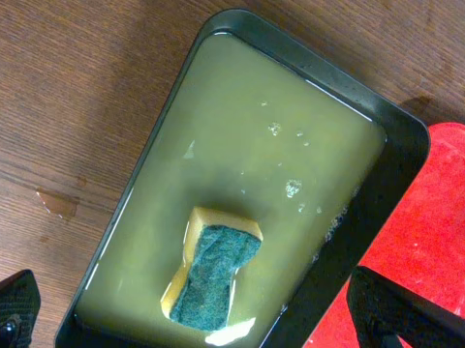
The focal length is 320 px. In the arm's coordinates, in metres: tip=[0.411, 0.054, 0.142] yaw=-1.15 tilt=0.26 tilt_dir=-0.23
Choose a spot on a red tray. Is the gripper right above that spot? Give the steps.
Red tray: pixel (437, 250)
Spot straight below the gripper: (164, 170)
Error right in the image ~ 0.265 m
Error up in the image ~ -0.091 m
Image right, in the arm's axes = (cos(yaw), sin(yaw)) = (cos(-1.15), sin(-1.15)) = (0.408, -0.913)
Image up, in the arm's axes = (-sin(yaw), cos(yaw)) = (0.913, 0.408)
Move = error right * image right + error up * image up = 0.265 * (0.408, -0.913) + (-0.091) * (0.913, 0.408) = (0.025, -0.279) m
Goal = tip + move = (0.411, 0.054) + (0.025, -0.279) = (0.436, -0.225) m
Distance to move = sqrt(0.025**2 + (-0.279)**2) = 0.280 m
Lined up (within 0.02 m)? 0.280 >= 0.02, so no
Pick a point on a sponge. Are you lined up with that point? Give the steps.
Sponge: pixel (224, 238)
Spot straight below the gripper: (164, 170)
Error right in the image ~ 0.041 m
Error up in the image ~ -0.047 m
Image right, in the arm's axes = (cos(yaw), sin(yaw)) = (cos(-1.15), sin(-1.15)) = (0.408, -0.913)
Image up, in the arm's axes = (-sin(yaw), cos(yaw)) = (0.913, 0.408)
Move = error right * image right + error up * image up = 0.041 * (0.408, -0.913) + (-0.047) * (0.913, 0.408) = (-0.026, -0.057) m
Goal = tip + move = (0.411, 0.054) + (-0.026, -0.057) = (0.385, -0.003) m
Distance to move = sqrt((-0.026)**2 + (-0.057)**2) = 0.063 m
Lined up (within 0.02 m)? 0.063 >= 0.02, so no
